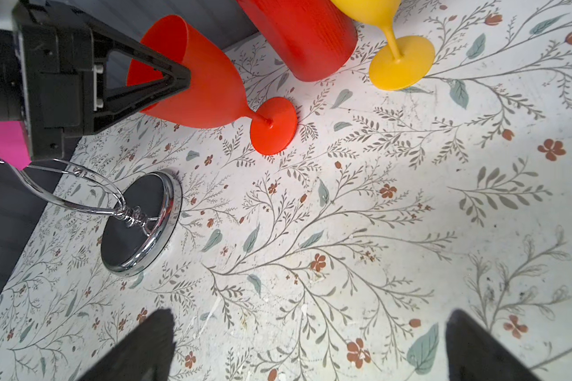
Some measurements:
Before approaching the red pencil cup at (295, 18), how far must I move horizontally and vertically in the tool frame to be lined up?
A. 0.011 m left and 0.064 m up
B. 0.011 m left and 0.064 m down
A
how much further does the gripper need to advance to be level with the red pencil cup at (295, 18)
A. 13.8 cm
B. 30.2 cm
B
